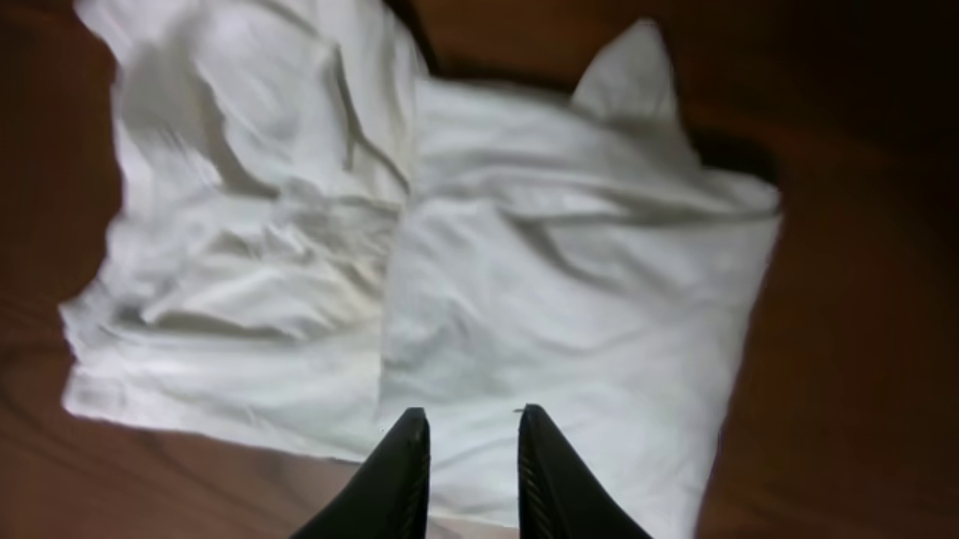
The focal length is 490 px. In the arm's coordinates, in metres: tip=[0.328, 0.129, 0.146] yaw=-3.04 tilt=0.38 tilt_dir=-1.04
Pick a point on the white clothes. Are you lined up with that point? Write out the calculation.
White clothes: pixel (523, 270)
Spot straight below the gripper: (521, 322)
Offset right in the picture: about 0.000 m
Offset up in the picture: about 0.024 m
Picture right, in the arm's axes = (cos(yaw), sin(yaw)) = (cos(-3.04), sin(-3.04)) = (-0.995, -0.101)
Picture up, in the arm's axes = (-sin(yaw), cos(yaw)) = (0.101, -0.995)
Move = offset right * picture right + offset up * picture up = 0.000 * (-0.995, -0.101) + 0.024 * (0.101, -0.995) = (0.002, -0.024) m
New position = tip + move = (0.328, 0.129) + (0.002, -0.024) = (0.330, 0.105) m
Distance to move = sqrt(0.002^2 + (-0.024)^2) = 0.024 m
Lined up (within 0.02 m)? 0.024 >= 0.02, so no
